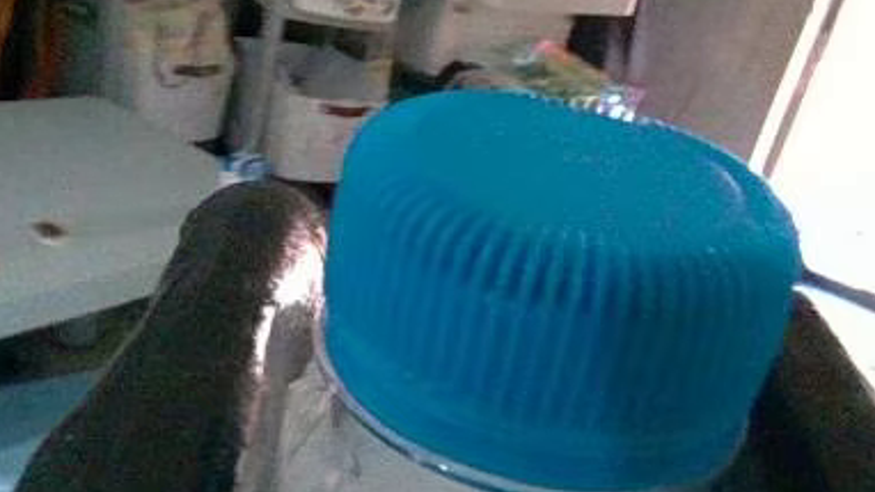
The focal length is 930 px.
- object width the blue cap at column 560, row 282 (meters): 0.032
